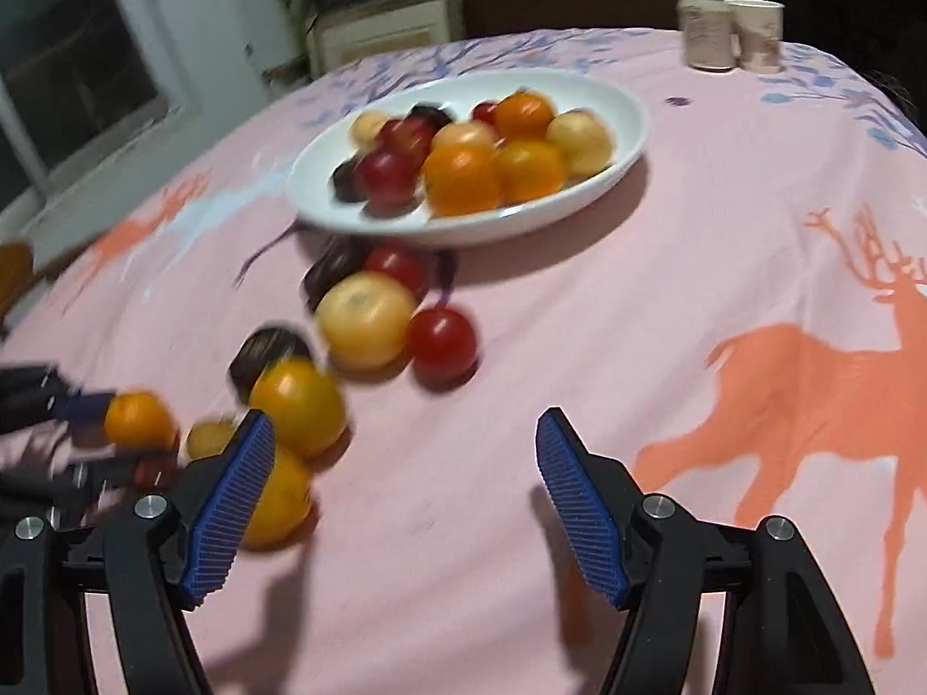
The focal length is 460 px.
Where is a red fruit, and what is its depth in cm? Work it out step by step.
Location: (389, 259)
Endpoints: (372, 251), (430, 283)
Size in the image = √((430 − 372)² + (283 − 251)²) = 66 px
Real size ≈ 3.3 cm
Depth = focal length × real size / size in the image = 460 × 3.3 / 66 = 23.0 cm
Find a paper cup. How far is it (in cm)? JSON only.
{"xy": [751, 19], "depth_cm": 31.7}
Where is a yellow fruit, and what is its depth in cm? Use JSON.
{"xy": [283, 506], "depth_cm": 13.6}
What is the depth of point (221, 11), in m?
1.287
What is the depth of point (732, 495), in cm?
11.0
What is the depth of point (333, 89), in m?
0.642
